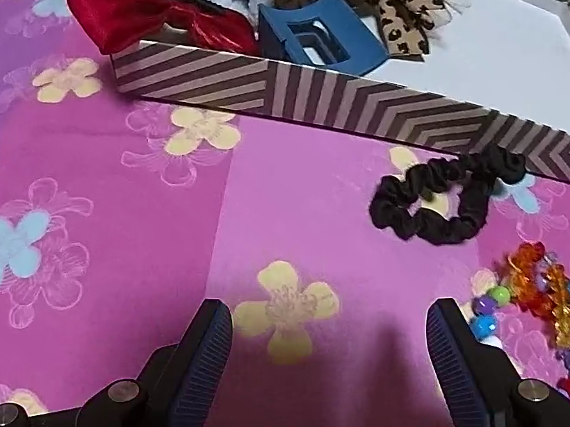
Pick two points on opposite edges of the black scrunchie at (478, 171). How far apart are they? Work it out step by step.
Actual size ≈ 3.8 cm
Edges: (440, 159), (461, 242)
Size in pixels = √((461 − 440)² + (242 − 159)²) = 86 px
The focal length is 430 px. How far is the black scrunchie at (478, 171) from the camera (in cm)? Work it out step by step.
Depth = focal length × actual size / size in pixels = 430 × 3.8 / 86 = 19.0 cm
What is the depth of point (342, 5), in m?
0.21
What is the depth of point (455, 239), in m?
0.18
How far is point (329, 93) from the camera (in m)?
0.19
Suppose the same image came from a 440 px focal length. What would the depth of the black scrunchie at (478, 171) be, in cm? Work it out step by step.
Depth = focal length × actual size / size in pixels = 440 × 3.8 / 86 = 19.4 cm
